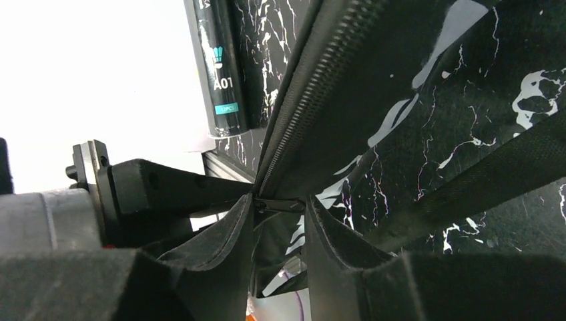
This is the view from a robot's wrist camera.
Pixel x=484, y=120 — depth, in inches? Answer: 8.4 inches or so.
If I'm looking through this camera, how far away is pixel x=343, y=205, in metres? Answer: Around 0.369 metres.
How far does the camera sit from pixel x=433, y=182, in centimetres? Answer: 26.1 centimetres or so.
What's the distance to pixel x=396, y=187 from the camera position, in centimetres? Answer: 29.6 centimetres or so.
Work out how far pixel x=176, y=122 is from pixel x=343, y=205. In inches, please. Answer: ~17.7 inches
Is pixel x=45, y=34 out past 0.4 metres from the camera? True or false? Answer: True.
